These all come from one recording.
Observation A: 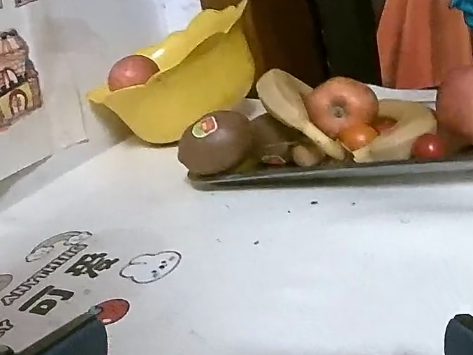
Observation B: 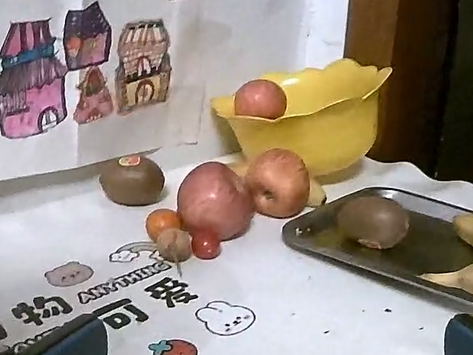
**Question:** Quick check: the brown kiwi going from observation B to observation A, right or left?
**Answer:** left

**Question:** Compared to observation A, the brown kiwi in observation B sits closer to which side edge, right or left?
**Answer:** right

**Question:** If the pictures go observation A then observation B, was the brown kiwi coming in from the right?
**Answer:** no

